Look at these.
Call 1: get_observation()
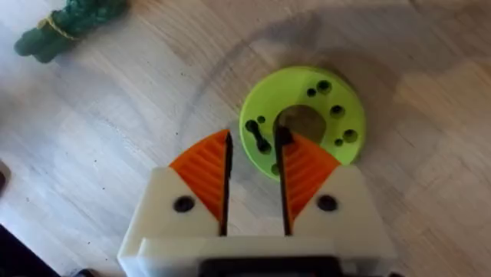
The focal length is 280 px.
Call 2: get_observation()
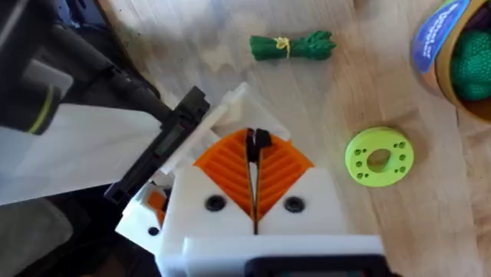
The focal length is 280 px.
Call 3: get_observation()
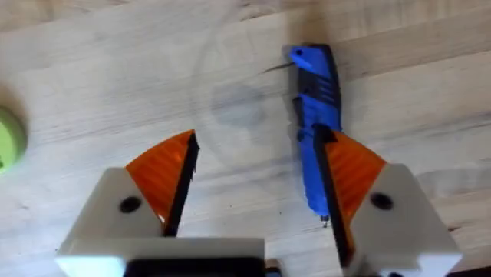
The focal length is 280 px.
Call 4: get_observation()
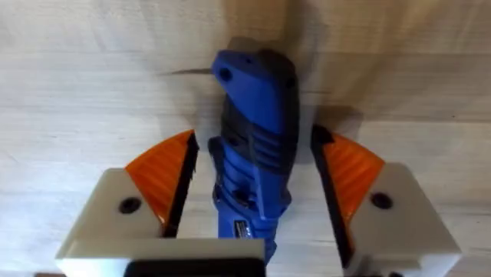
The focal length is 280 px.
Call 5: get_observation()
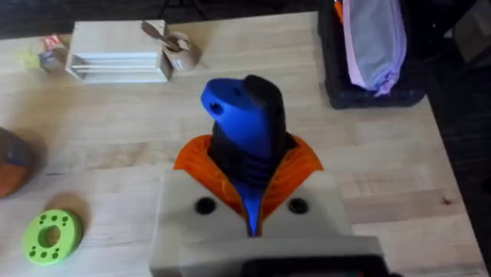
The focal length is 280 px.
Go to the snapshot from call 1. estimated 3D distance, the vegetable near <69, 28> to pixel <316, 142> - 21.2 cm
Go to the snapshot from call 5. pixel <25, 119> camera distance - 58.3 cm
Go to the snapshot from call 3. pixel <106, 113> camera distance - 35.4 cm
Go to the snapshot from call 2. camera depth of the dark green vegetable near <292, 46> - 33.9 cm
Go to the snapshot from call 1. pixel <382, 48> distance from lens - 20.2 cm
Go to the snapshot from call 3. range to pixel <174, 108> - 35.6 cm
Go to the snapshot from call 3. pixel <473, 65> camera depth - 35.8 cm
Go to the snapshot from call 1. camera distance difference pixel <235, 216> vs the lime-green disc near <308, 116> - 4.7 cm
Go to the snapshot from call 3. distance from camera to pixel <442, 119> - 37.2 cm
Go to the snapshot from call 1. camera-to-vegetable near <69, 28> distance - 22.0 cm
